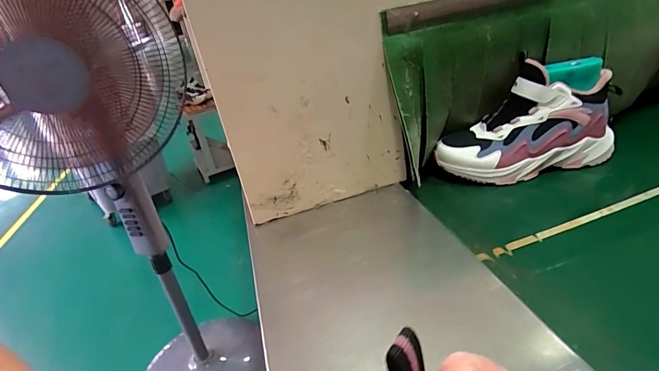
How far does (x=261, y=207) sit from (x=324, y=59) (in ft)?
0.720

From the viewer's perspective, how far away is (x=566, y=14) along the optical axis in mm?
548

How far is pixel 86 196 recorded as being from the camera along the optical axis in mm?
2378

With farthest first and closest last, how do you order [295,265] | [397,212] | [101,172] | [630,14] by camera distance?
[101,172]
[630,14]
[397,212]
[295,265]

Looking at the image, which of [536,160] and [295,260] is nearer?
[295,260]

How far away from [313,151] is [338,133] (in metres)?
0.043

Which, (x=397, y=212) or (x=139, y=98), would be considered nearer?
(x=397, y=212)

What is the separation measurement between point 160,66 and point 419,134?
635 mm

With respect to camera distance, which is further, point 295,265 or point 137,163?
point 137,163

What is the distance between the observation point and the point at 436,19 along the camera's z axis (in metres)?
0.507

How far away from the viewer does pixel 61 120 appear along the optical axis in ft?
2.747

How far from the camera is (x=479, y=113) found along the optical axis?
618 mm

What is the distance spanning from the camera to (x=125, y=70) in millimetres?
849

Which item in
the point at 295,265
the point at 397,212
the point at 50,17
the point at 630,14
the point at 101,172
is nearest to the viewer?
the point at 295,265

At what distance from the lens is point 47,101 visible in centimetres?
73.4

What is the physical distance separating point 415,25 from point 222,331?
49.29 inches

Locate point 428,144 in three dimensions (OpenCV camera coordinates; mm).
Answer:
(150, -62, 591)

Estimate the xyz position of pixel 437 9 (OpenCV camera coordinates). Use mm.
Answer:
(138, -225, 500)

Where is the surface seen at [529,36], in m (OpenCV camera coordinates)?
(0.283, -0.211, 0.552)

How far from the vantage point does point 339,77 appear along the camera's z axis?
19.23 inches

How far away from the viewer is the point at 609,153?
0.582 m

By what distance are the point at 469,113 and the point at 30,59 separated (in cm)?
73.9

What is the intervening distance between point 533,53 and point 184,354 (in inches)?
49.84
